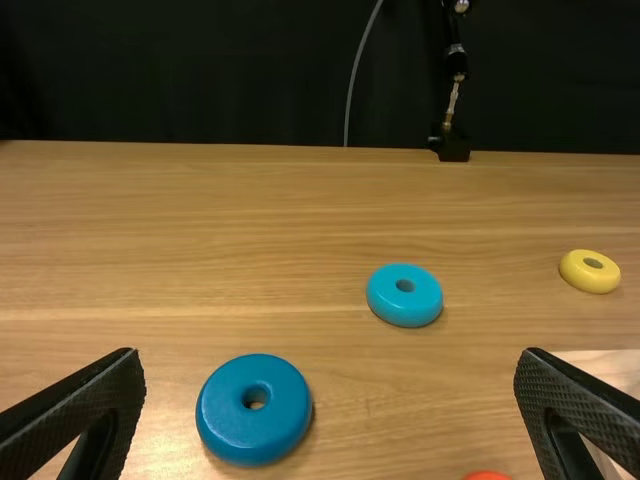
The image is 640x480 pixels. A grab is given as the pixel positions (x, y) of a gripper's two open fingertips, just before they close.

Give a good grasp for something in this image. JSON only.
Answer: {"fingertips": [[354, 287], [454, 314]]}

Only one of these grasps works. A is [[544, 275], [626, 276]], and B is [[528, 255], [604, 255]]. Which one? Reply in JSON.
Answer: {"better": "A", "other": "slips"}

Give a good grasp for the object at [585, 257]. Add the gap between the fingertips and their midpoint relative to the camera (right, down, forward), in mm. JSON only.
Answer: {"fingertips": [[548, 260], [628, 295]], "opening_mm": 70, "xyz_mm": [248, 37, 365]}

